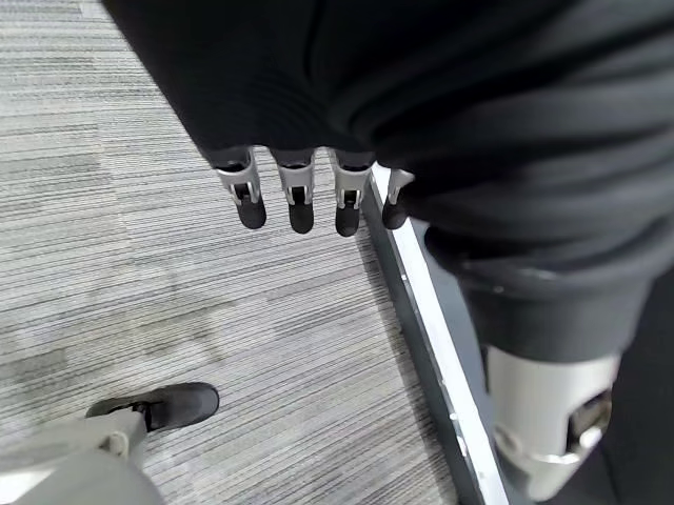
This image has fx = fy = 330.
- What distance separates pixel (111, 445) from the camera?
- 11.5 inches, roughly.
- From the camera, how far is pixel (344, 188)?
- Pixel (344, 188) sits about 5.7 inches away.
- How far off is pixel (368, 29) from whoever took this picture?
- 2.0 inches from the camera.
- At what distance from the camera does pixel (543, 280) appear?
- 2.3 inches from the camera.
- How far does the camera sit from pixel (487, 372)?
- The depth is 3.3 inches.
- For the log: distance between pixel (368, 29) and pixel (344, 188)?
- Looks like 3.7 inches.
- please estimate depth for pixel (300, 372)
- Looks like 24.2 inches.
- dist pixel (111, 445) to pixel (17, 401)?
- 11.6 inches
